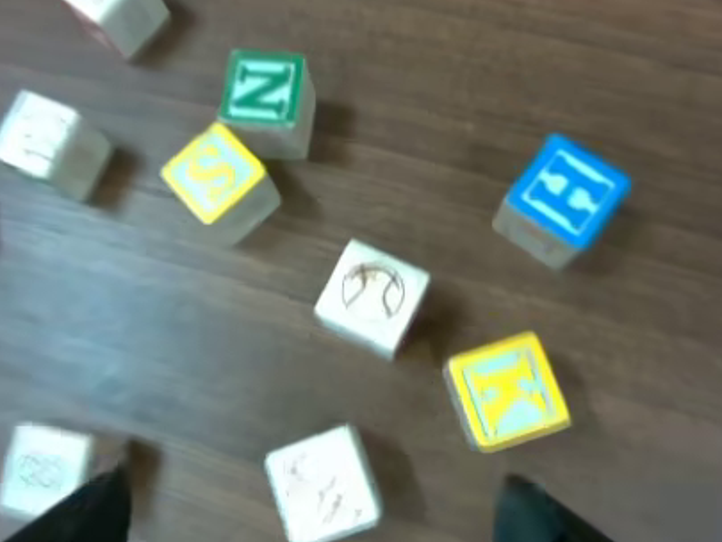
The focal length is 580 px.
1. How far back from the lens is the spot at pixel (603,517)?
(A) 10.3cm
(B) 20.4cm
(B) 20.4cm
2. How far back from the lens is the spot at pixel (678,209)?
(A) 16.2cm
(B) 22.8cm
(B) 22.8cm
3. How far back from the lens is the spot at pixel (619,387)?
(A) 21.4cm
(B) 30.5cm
(A) 21.4cm
